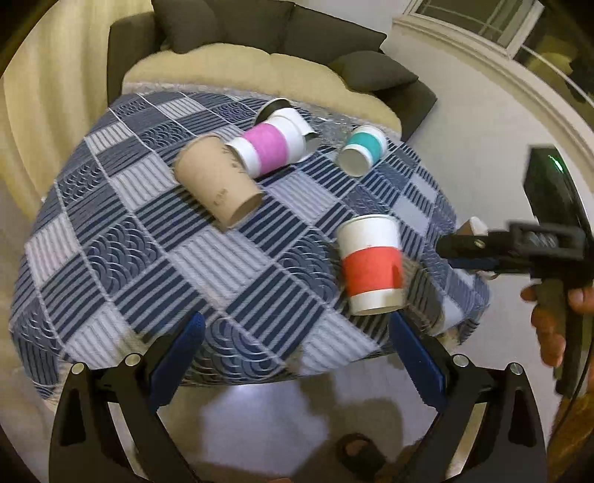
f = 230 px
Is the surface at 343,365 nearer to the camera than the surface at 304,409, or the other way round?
the surface at 343,365
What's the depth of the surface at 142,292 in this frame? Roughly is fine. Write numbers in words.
seventeen centimetres
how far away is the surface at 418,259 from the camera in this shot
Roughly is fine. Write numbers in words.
thirty-two centimetres
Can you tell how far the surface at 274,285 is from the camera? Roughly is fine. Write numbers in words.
twenty-two centimetres
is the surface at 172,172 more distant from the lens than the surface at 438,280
nope
